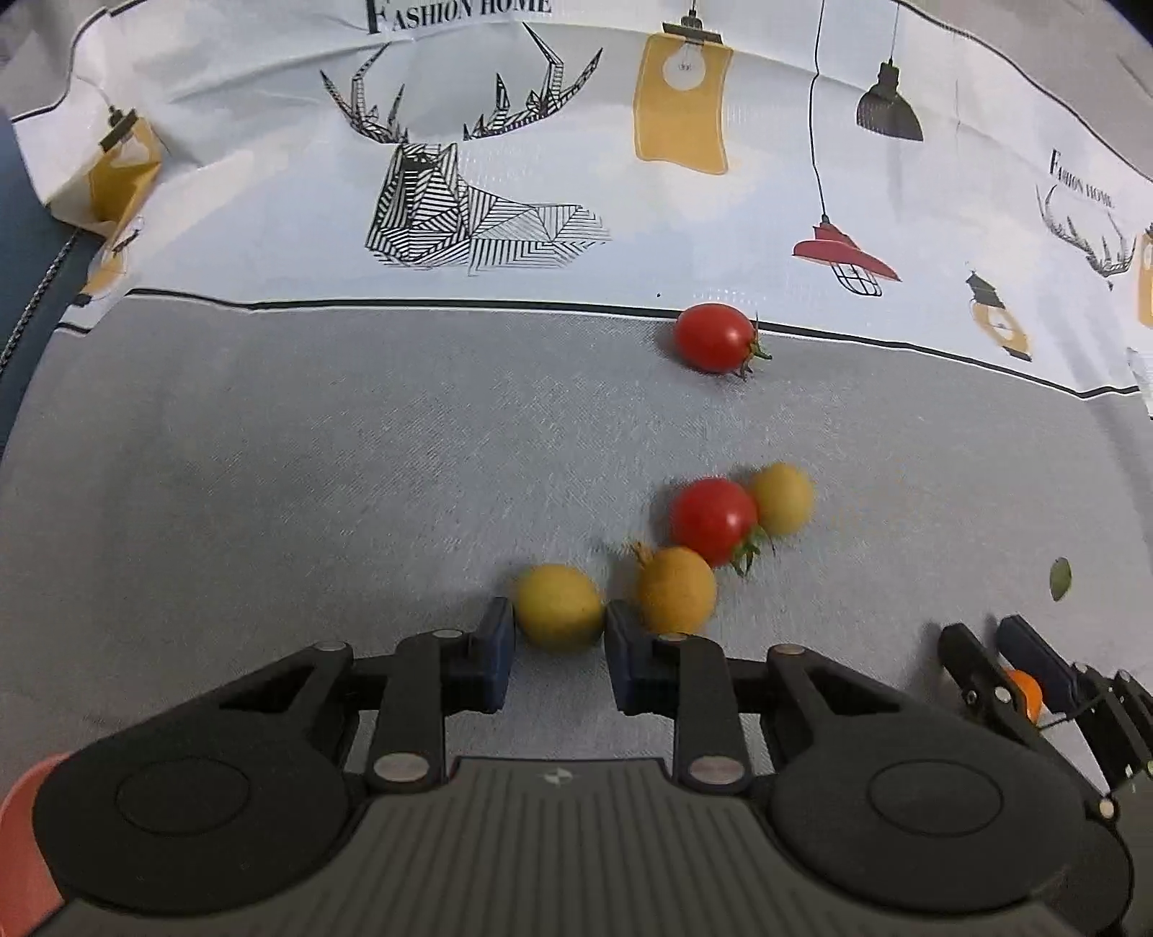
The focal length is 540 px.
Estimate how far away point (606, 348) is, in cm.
22.5
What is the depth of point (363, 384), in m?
0.208
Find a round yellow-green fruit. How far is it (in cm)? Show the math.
Position in the image: (558, 606)
Endpoints: (558, 564), (558, 651)
Size in the image = 651 - 564 = 87 px
True size ~ 2.4 cm
Depth = focal length * true size / size in the image = 540 * 2.4 / 87 = 14.9 cm
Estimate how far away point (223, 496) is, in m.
0.178
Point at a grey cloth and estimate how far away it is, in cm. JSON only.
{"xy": [222, 489], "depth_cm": 17.9}
